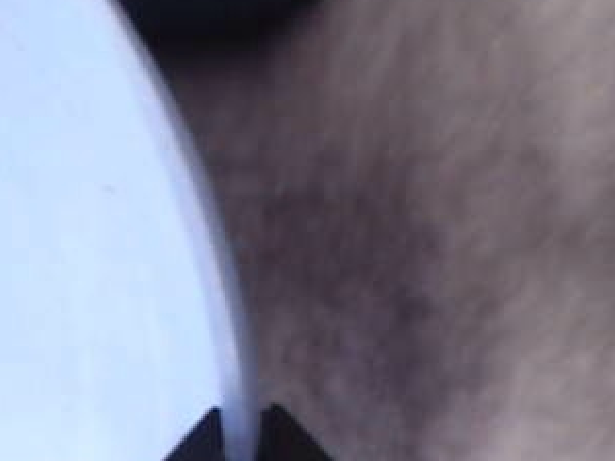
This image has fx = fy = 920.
the spot at [224, 425] depth value - 112 mm
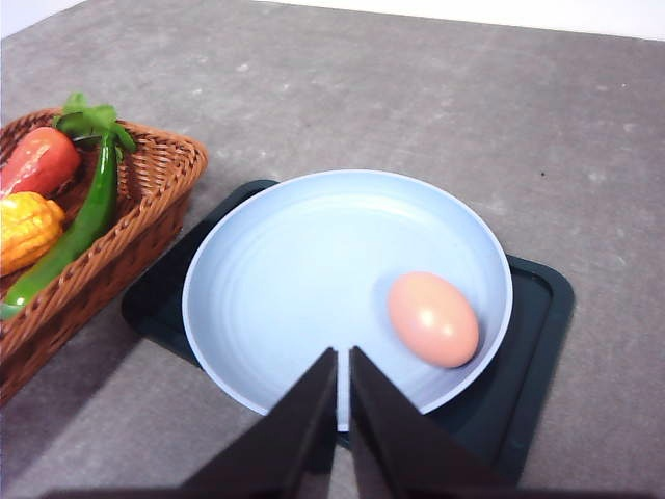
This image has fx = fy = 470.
the spot at [410, 53] depth value - 555 mm
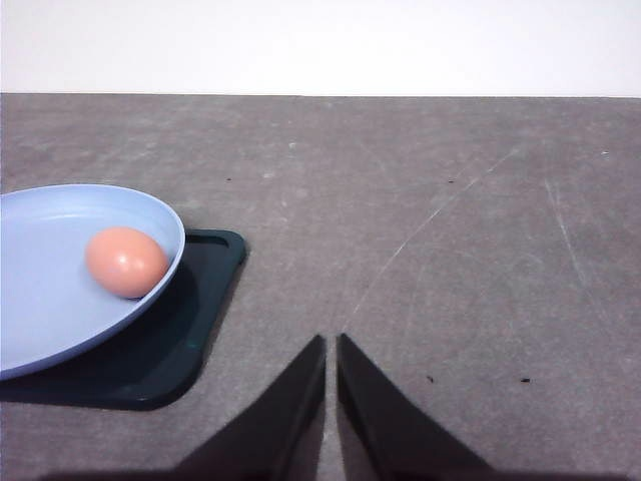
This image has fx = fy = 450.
the spot at [322, 152] depth value - 516 mm
